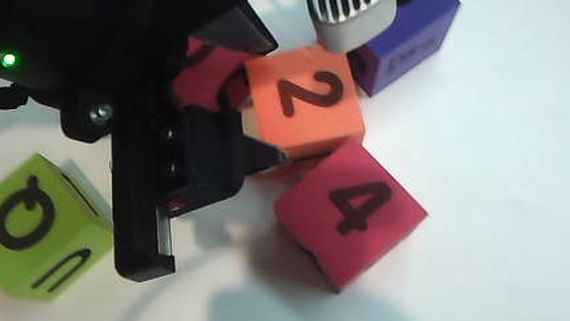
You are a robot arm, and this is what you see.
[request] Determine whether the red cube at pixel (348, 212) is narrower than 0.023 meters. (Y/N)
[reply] N
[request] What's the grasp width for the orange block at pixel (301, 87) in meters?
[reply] Close to 0.049 meters.
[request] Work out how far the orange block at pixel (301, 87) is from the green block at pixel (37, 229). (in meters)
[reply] Straight line: 0.146 meters.
